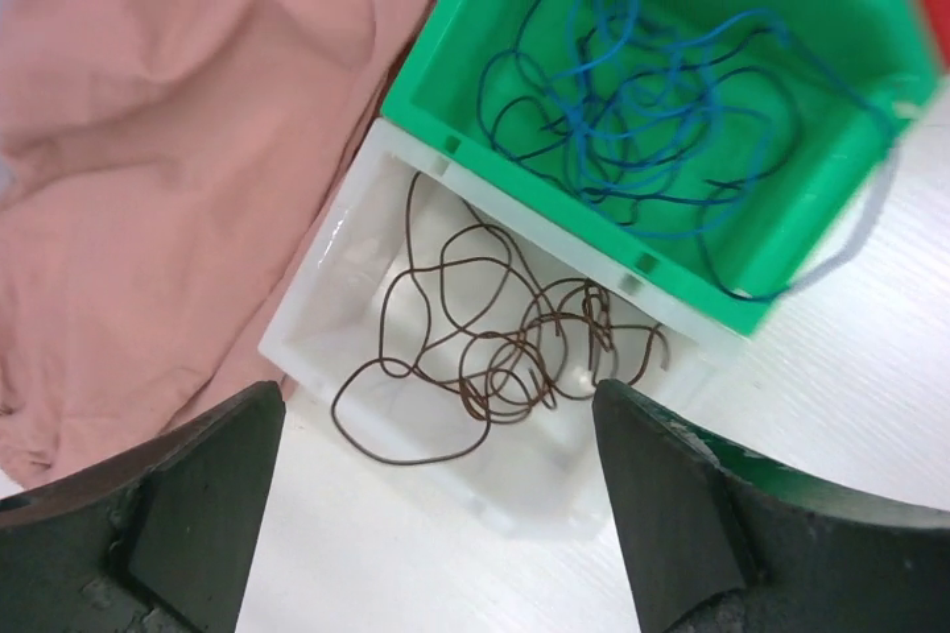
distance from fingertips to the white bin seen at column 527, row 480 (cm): 13.9
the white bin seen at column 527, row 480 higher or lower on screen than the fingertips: lower
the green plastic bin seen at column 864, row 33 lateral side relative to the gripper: right
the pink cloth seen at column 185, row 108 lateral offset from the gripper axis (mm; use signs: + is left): 148
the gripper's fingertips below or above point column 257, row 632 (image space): above
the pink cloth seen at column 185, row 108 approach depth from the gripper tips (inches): 8.9
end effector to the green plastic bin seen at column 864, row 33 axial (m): 0.120
